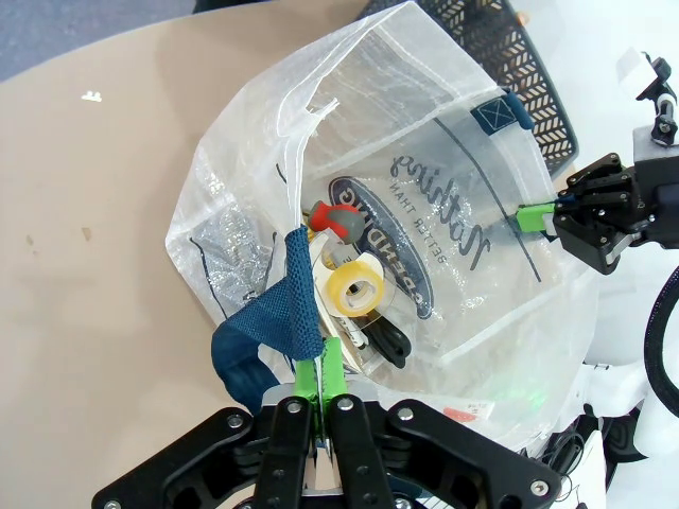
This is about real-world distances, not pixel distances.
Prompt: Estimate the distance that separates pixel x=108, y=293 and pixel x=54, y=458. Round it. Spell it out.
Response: Eighteen centimetres.

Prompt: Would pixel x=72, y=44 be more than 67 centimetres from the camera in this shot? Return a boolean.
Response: True

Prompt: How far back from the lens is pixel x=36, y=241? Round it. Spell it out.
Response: Twenty-eight centimetres.

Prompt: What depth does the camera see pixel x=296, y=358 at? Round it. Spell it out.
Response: Thirteen centimetres.

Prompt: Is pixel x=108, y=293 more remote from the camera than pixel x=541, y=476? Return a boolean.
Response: True

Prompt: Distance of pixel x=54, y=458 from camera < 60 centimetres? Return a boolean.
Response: True

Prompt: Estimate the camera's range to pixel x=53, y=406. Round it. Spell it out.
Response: Twenty-eight centimetres.

